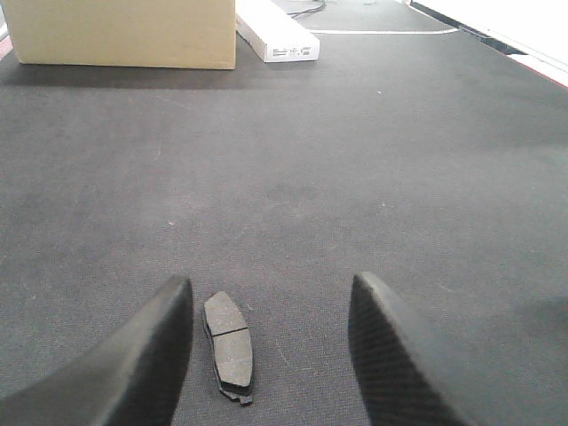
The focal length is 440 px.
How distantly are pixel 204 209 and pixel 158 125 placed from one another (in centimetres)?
25.6

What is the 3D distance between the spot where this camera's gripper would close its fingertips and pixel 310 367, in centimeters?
28.5

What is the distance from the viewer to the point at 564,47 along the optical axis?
3.540 ft

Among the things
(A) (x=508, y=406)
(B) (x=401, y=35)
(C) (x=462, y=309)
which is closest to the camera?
(A) (x=508, y=406)

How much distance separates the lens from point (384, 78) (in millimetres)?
1003

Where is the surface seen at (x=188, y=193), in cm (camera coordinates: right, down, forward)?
(-11.2, 0.0, 58.2)

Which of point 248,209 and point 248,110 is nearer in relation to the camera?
point 248,209

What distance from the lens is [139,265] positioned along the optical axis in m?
0.465

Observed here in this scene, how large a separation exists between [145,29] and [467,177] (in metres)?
0.689

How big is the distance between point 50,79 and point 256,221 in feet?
1.980

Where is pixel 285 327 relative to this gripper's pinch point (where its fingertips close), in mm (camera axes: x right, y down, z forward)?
(11, 96, 289)

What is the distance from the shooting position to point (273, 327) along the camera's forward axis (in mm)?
410

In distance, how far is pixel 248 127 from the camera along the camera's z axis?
29.82 inches

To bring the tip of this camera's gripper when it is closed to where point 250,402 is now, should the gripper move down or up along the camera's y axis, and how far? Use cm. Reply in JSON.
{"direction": "down", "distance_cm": 13.6}

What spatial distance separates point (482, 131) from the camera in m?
0.795

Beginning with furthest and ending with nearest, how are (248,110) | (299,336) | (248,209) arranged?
(248,110) → (248,209) → (299,336)

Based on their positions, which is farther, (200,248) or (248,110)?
(248,110)

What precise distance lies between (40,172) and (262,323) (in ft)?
1.277

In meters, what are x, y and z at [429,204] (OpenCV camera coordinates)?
(0.210, 0.015, 0.593)

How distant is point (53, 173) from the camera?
600 mm

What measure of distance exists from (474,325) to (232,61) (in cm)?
75.1

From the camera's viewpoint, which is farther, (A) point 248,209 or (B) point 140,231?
(A) point 248,209

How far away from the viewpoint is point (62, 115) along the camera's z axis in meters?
0.749

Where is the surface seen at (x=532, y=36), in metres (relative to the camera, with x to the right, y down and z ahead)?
(0.693, -0.418, 1.178)

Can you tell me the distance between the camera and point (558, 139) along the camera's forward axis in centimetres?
78.4

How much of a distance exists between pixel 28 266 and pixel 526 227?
584 millimetres

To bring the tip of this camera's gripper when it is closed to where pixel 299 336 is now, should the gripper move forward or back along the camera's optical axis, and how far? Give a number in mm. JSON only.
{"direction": "forward", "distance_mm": 283}
